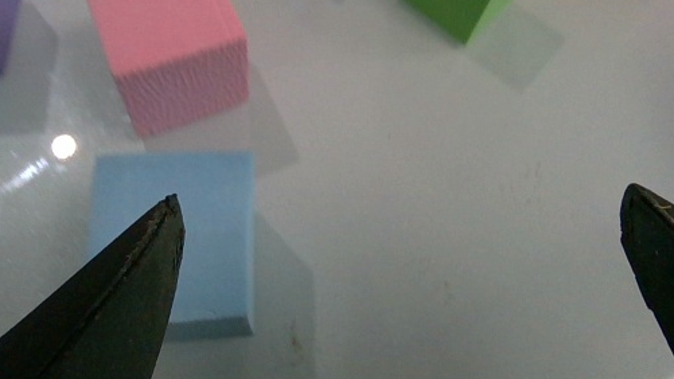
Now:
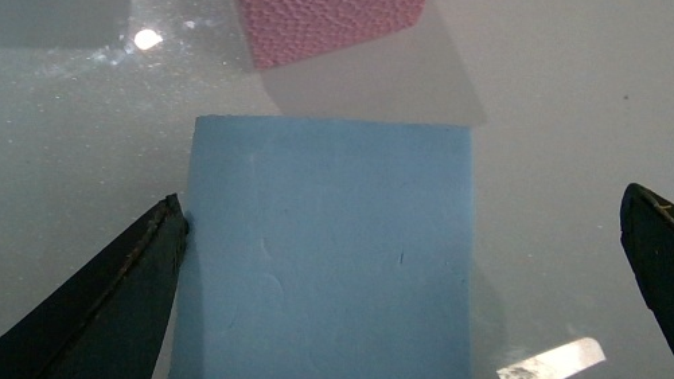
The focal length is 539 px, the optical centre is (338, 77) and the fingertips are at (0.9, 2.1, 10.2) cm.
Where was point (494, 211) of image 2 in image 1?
[301, 217]
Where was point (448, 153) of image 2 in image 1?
[239, 165]
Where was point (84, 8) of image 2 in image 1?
[14, 107]
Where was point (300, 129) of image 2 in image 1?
[156, 159]
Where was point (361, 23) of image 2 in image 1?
[207, 102]
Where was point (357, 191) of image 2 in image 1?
[186, 189]
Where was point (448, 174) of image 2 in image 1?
[235, 176]
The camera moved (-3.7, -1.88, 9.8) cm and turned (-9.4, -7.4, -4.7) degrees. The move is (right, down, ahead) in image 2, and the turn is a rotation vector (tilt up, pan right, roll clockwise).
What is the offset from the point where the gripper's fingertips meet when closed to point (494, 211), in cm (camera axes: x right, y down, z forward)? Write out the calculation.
In image 1: (301, 217)
Lens distortion: small
Without the rotation = (301, 217) rotated by (9.4, 7.4, 4.7) degrees = (363, 125)
Parallax in x = 363 - 494 = -131 px
Pixels from centre = 363 - 338 = 25 px
Depth = (focal length * move right - pixels from centre * move ahead) / parallax = (539 * (-3.7) - 25 * 9.8) / (-131) = (-1994.3 - 245) / (-131) = -2239.3 / (-131) = 17.1 cm
Right of the camera = (x - centre x) * depth / focal length = (494 - 338) * 17.1 / 539 = 4.9 cm
Down from the camera = (y - centre y) * depth / focal length = (211 - 77) * 17.1 / 539 = 4.3 cm
Offset = (right, down, depth) - fingertips = (4.9, 4.3, 17.1) - (0.9, 2.1, 10.2) = (4.0, 2.2, 6.9) cm
Between the fingers? no
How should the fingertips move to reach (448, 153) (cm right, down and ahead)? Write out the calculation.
In image 1: (239, 165)
Lens distortion: small
Without the rotation = (239, 165) rotated by (9.4, 7.4, 4.7) degrees = (307, 70)
Parallax in x = 307 - 448 = -141 px
Pixels from centre = 307 - 338 = -31 px
Depth = (focal length * move right - pixels from centre * move ahead) / parallax = (539 * (-3.7) - (-31) * 9.8) / (-141) = (-1994.3 - (-303.8)) / (-141) = -1690.5 / (-141) = 12.0 cm
Right of the camera = (x - centre x) * depth / focal length = (448 - 338) * 12.0 / 539 = 2.4 cm
Down from the camera = (y - centre y) * depth / focal length = (153 - 77) * 12.0 / 539 = 1.7 cm
Offset = (right, down, depth) - fingertips = (2.4, 1.7, 12.0) - (0.9, 2.1, 10.2) = (1.5, -0.4, 1.8) cm
Between the fingers? no
